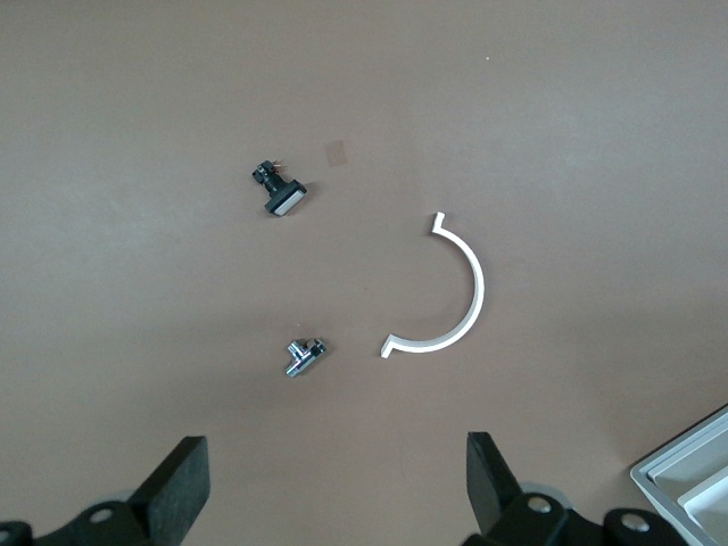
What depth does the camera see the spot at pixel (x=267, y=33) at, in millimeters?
About 533 mm.

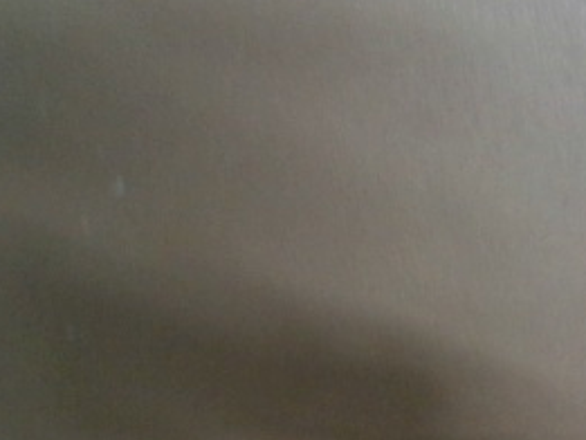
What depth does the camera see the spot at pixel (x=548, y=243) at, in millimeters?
About 183 mm.

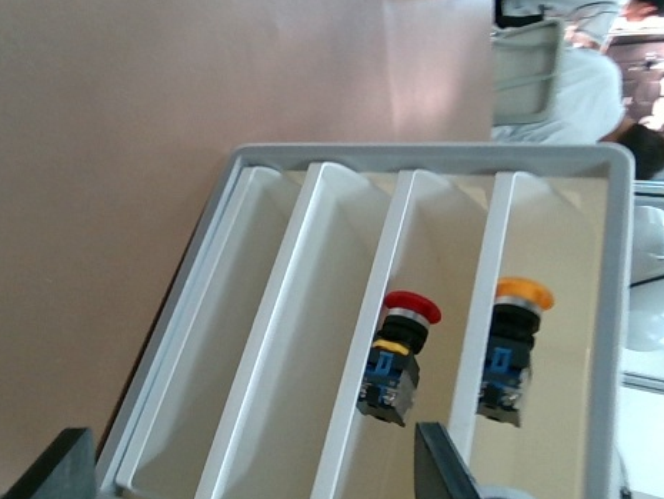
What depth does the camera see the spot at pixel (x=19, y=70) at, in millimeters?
About 272 mm.

